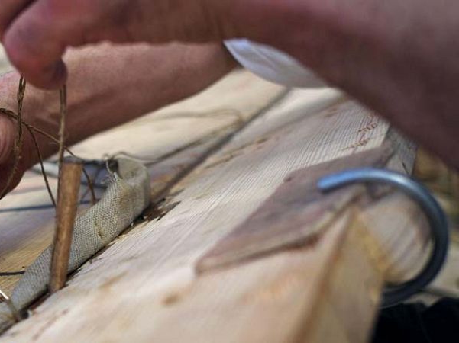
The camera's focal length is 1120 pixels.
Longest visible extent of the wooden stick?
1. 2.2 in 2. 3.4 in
2
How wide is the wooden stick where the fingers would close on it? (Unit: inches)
0.5 in
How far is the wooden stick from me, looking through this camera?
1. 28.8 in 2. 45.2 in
1
